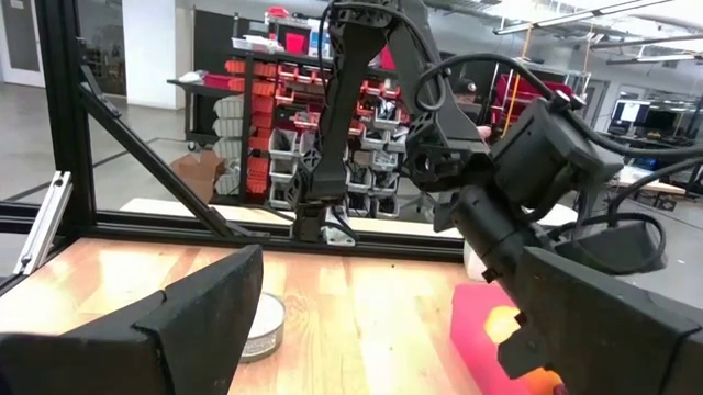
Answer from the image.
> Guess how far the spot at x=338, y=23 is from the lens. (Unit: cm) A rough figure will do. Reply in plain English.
I'd estimate 43 centimeters.
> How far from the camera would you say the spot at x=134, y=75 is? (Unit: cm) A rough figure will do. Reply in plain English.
About 451 centimeters from the camera.
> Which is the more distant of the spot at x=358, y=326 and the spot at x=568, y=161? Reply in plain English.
Farther: the spot at x=358, y=326
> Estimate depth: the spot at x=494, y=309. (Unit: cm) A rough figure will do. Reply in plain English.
It's roughly 41 centimeters from the lens.
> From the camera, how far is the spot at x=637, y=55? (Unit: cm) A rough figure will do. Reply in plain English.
Maybe 441 centimeters.
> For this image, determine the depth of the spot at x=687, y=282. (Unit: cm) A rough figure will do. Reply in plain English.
263 centimeters or so.
